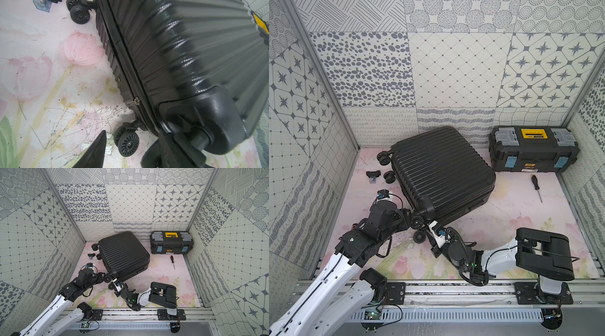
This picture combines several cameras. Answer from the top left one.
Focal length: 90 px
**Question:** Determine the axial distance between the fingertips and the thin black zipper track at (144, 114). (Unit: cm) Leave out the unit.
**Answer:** 5.6

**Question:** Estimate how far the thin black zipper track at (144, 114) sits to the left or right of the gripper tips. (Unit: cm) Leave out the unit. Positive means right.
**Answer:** +2.0

